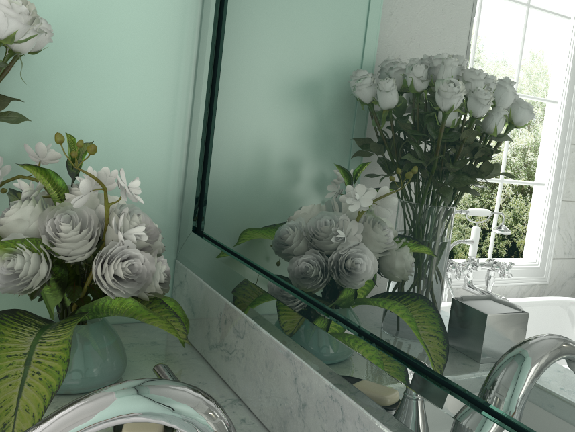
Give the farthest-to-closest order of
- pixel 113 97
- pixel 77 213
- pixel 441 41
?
pixel 113 97 > pixel 77 213 > pixel 441 41

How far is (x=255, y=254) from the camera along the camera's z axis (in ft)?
3.16

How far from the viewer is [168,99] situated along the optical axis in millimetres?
1195

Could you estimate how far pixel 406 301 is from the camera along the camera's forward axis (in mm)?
640

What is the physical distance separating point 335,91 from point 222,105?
0.38 metres

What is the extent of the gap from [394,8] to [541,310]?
1.22 ft

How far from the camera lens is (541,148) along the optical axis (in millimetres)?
493

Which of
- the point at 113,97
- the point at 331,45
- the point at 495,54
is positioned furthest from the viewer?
the point at 113,97

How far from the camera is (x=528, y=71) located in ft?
1.66

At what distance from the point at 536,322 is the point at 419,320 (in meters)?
0.15

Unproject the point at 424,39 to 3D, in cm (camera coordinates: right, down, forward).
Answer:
(15, -19, 62)

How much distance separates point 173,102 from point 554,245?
89 centimetres

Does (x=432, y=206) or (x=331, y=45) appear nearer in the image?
(x=432, y=206)

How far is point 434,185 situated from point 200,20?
0.76 m

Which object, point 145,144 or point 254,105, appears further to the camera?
point 145,144

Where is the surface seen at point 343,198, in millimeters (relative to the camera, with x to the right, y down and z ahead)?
(71, -22, 747)

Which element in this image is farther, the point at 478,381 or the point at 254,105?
the point at 254,105

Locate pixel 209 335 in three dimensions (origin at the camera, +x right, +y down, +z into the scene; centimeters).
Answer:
(-14, 21, 108)

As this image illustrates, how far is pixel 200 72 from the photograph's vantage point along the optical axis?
46.1 inches

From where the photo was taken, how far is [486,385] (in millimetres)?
541

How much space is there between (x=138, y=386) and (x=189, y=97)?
80 cm

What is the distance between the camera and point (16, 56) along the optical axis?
0.93m

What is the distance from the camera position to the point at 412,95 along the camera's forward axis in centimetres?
64
